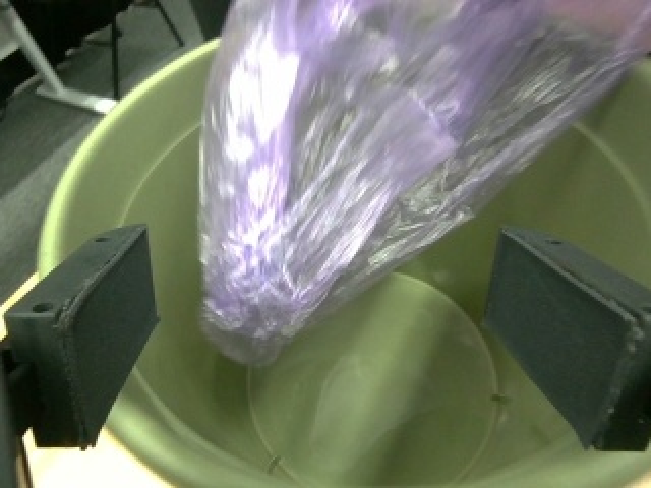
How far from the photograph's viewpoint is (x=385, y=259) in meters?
0.166

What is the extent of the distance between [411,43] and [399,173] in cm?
4.5

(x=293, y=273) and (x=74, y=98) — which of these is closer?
(x=293, y=273)

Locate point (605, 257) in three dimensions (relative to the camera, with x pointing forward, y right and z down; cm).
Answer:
(17.9, 10.7, 0.5)

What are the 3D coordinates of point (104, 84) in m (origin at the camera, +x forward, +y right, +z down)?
(1.792, -0.939, -0.680)

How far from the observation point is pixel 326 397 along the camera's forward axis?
0.294m

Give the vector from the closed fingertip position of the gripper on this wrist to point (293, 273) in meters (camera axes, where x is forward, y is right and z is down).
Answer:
(0.046, -0.011, 0.003)

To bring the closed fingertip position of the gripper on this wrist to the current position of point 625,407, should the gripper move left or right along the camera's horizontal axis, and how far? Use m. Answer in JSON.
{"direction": "right", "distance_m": 0.048}

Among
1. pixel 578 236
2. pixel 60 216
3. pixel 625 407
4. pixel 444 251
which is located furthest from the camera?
pixel 444 251

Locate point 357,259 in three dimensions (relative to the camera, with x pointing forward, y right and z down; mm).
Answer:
(161, 11, 6)

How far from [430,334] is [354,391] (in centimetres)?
6.6

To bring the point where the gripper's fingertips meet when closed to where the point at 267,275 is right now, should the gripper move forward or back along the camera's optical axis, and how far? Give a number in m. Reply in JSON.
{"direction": "forward", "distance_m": 0.046}

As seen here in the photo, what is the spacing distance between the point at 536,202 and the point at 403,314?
0.133m

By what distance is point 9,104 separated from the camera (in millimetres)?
1815

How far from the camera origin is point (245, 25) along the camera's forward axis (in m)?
0.166

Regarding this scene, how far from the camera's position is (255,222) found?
0.159 metres

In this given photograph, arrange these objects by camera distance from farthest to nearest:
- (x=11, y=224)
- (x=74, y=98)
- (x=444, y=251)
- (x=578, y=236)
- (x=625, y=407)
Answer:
(x=74, y=98), (x=11, y=224), (x=444, y=251), (x=578, y=236), (x=625, y=407)

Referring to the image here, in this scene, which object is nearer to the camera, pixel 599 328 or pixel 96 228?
pixel 599 328

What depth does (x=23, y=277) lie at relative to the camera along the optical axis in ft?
4.044

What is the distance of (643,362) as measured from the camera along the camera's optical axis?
71 millimetres

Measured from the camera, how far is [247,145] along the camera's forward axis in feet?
0.519

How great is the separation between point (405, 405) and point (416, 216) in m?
0.171

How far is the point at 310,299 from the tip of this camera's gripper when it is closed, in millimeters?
52

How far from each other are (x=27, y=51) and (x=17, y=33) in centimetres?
7.6

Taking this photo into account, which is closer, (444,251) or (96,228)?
(96,228)

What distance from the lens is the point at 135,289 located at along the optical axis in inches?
3.49

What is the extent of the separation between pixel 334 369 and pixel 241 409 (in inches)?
2.70
